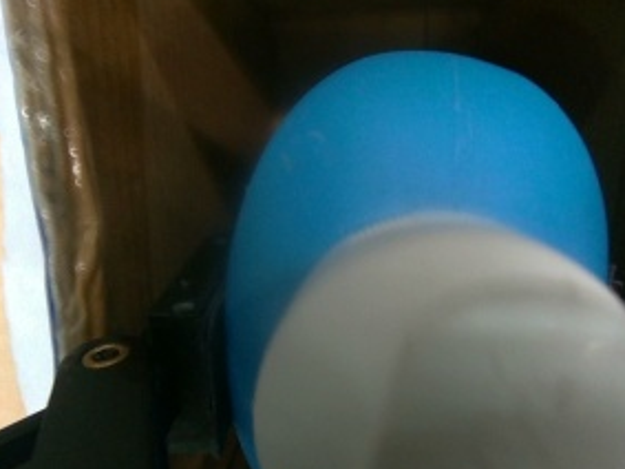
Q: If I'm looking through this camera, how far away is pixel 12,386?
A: 0.289 m
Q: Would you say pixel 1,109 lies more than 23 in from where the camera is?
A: no
